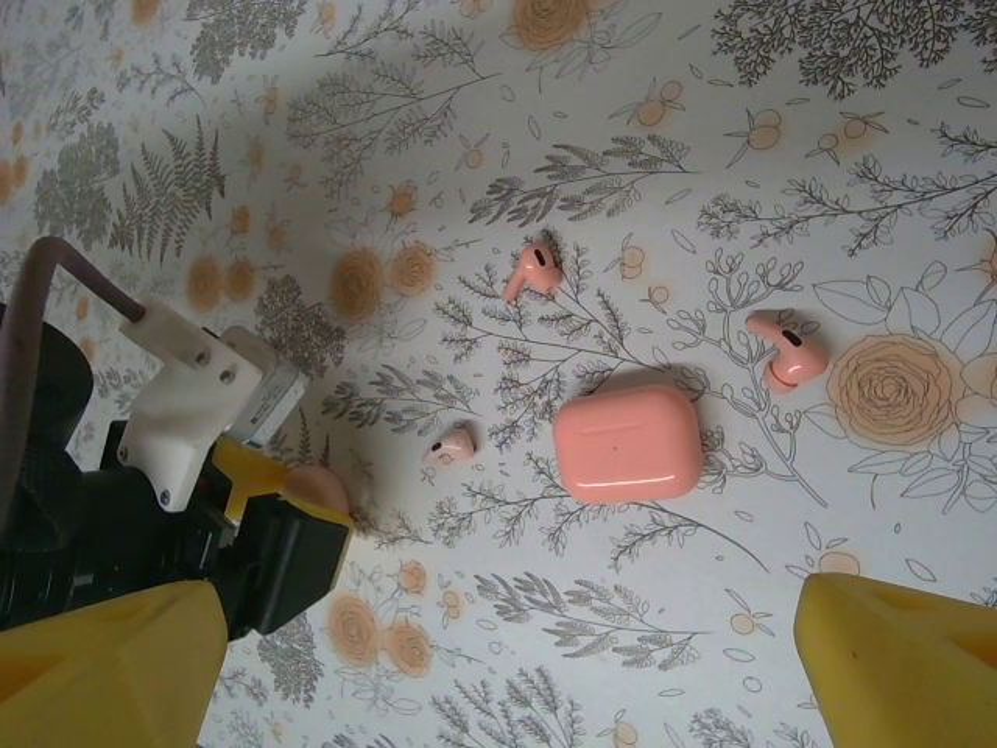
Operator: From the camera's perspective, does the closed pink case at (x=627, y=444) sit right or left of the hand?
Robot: Right
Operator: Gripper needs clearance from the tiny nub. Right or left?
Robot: Right
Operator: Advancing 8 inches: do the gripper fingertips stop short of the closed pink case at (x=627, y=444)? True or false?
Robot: False
